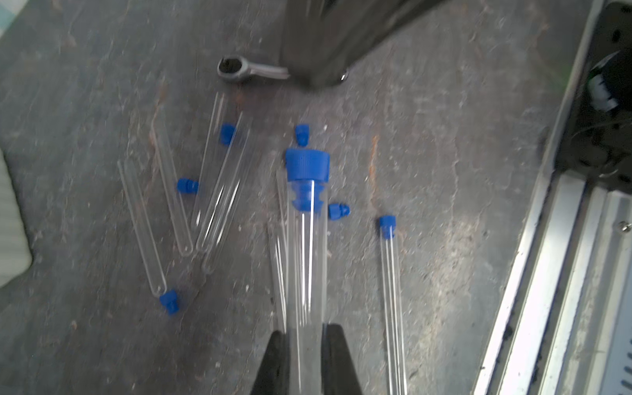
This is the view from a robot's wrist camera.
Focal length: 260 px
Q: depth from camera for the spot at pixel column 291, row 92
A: about 307 millimeters
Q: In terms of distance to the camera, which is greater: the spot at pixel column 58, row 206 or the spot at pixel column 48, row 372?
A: the spot at pixel column 58, row 206
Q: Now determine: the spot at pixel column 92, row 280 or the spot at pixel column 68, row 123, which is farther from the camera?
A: the spot at pixel column 68, row 123
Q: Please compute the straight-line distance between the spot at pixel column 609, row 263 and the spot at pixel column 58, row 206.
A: about 567 millimeters
